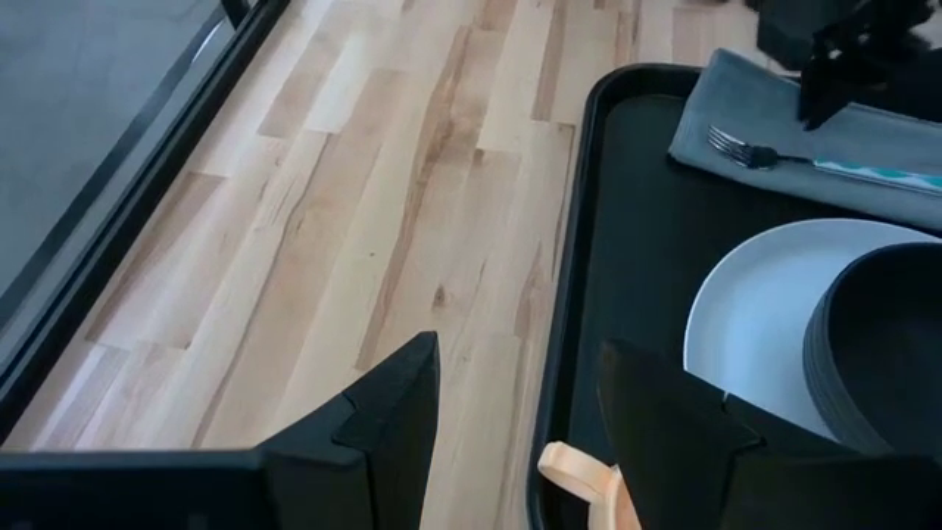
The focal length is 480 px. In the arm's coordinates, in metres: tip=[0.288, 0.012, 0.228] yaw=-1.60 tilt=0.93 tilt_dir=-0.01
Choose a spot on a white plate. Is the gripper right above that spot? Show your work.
White plate: pixel (763, 287)
Going straight down, the gripper lands at: (505, 499)
Offset right in the image ~ 0.195 m
Offset up in the image ~ 0.138 m
Image right, in the arm's axes = (cos(yaw), sin(yaw)) = (cos(-1.60), sin(-1.60)) = (-0.029, -1.000)
Image up, in the arm's axes = (-sin(yaw), cos(yaw)) = (1.000, -0.029)
Move = offset right * image right + offset up * image up = 0.195 * (-0.029, -1.000) + 0.138 * (1.000, -0.029) = (0.132, -0.199) m
Goal = tip + move = (0.288, 0.012) + (0.132, -0.199) = (0.420, -0.187) m
Distance to move = sqrt(0.132**2 + (-0.199)**2) = 0.239 m
Lined up (within 0.02 m)? 0.239 >= 0.02, so no
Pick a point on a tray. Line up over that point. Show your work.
Tray: pixel (663, 215)
Going straight down, the gripper lands at: (505, 499)
Offset right in the image ~ 0.140 m
Offset up in the image ~ 0.213 m
Image right, in the arm's axes = (cos(yaw), sin(yaw)) = (cos(-1.60), sin(-1.60)) = (-0.029, -1.000)
Image up, in the arm's axes = (-sin(yaw), cos(yaw)) = (1.000, -0.029)
Move = offset right * image right + offset up * image up = 0.140 * (-0.029, -1.000) + 0.213 * (1.000, -0.029) = (0.209, -0.146) m
Goal = tip + move = (0.288, 0.012) + (0.209, -0.146) = (0.497, -0.134) m
Distance to move = sqrt(0.209**2 + (-0.146)**2) = 0.255 m
Lined up before moving (within 0.02 m)? 0.255 >= 0.02, so no
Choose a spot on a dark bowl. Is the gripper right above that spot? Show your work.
Dark bowl: pixel (875, 326)
Going straight down, the gripper lands at: (505, 499)
Offset right in the image ~ 0.248 m
Offset up in the image ~ 0.096 m
Image right, in the arm's axes = (cos(yaw), sin(yaw)) = (cos(-1.60), sin(-1.60)) = (-0.029, -1.000)
Image up, in the arm's axes = (-sin(yaw), cos(yaw)) = (1.000, -0.029)
Move = offset right * image right + offset up * image up = 0.248 * (-0.029, -1.000) + 0.096 * (1.000, -0.029) = (0.089, -0.251) m
Goal = tip + move = (0.288, 0.012) + (0.089, -0.251) = (0.377, -0.239) m
Distance to move = sqrt(0.089**2 + (-0.251)**2) = 0.266 m
Lined up (within 0.02 m)? 0.266 >= 0.02, so no
